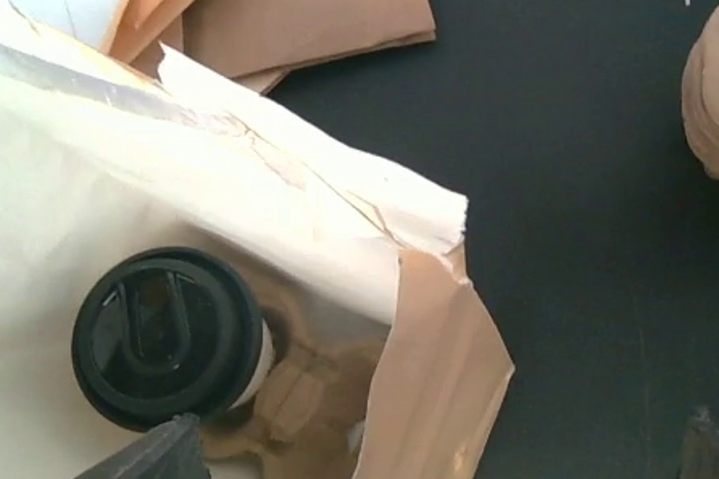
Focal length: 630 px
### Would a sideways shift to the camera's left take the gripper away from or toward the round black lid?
Toward

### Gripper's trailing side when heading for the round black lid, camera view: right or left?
Right

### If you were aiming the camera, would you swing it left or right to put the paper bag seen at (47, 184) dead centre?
Left

